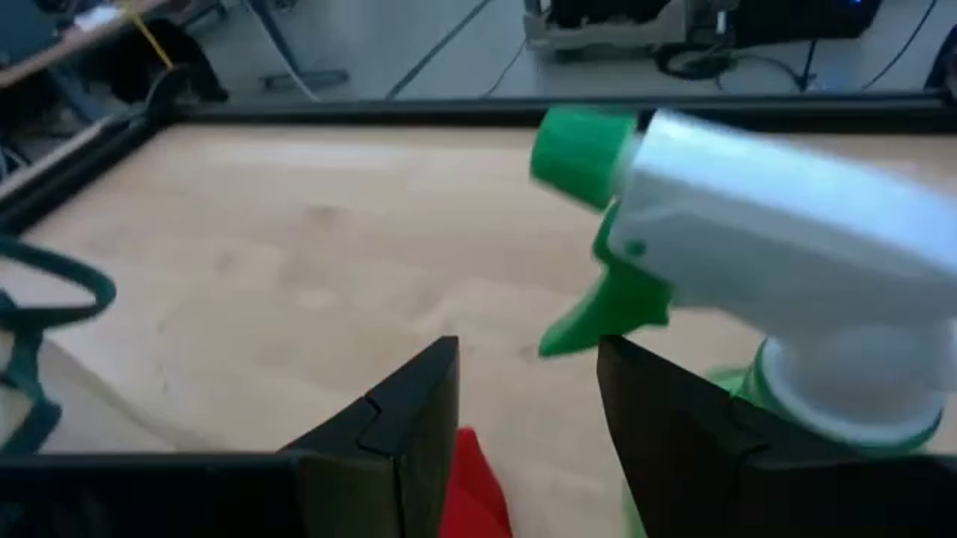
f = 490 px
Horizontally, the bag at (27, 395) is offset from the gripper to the left.
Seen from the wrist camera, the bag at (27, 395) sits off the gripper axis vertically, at 4 centimetres down.
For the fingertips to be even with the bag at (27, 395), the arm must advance 4 centimetres.
